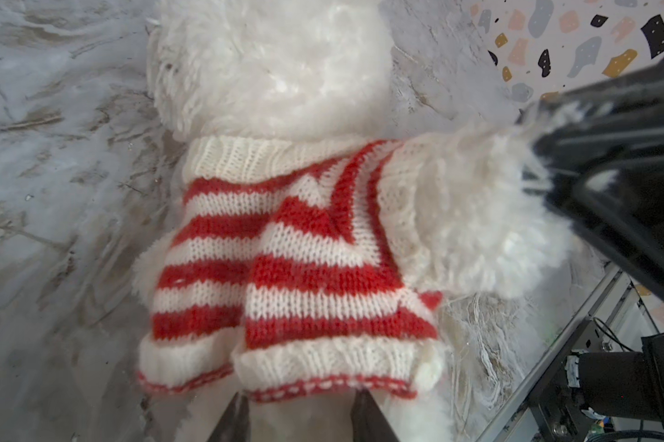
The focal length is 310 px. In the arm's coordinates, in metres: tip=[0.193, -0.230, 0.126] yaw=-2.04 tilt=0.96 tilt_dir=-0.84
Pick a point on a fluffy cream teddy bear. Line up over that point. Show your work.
Fluffy cream teddy bear: pixel (311, 259)
Spot straight below the gripper: (209, 396)
Error right in the image ≈ -0.007 m (measured in the arm's xy plane; from this camera angle, the point appears right of the landing spot)
Error up in the image ≈ 0.039 m
Image right, in the arm's axes = (cos(yaw), sin(yaw)) = (cos(-2.04), sin(-2.04)) = (-0.452, -0.892)
Image up, in the arm's axes = (-sin(yaw), cos(yaw)) = (0.892, -0.452)
Move = error right · image right + error up · image up = -0.007 · (-0.452, -0.892) + 0.039 · (0.892, -0.452) = (0.038, -0.011) m
Goal = tip + move = (0.193, -0.230) + (0.038, -0.011) = (0.231, -0.241) m
Length of the move = √(0.038² + (-0.011)²) = 0.040 m
Already lined up (within 0.02 m)? 0.040 ≥ 0.02, so no
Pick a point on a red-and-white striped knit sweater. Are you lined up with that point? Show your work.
Red-and-white striped knit sweater: pixel (287, 303)
Spot straight below the gripper: (209, 396)
Error right in the image ≈ -0.012 m (measured in the arm's xy plane; from this camera angle, the point appears right of the landing spot)
Error up in the image ≈ 0.028 m
Image right, in the arm's axes = (cos(yaw), sin(yaw)) = (cos(-2.04), sin(-2.04)) = (-0.452, -0.892)
Image up, in the arm's axes = (-sin(yaw), cos(yaw)) = (0.892, -0.452)
Move = error right · image right + error up · image up = -0.012 · (-0.452, -0.892) + 0.028 · (0.892, -0.452) = (0.030, -0.002) m
Goal = tip + move = (0.193, -0.230) + (0.030, -0.002) = (0.223, -0.232) m
Length of the move = √(0.030² + (-0.002)²) = 0.030 m
Lined up (within 0.02 m)? 0.030 ≥ 0.02, so no
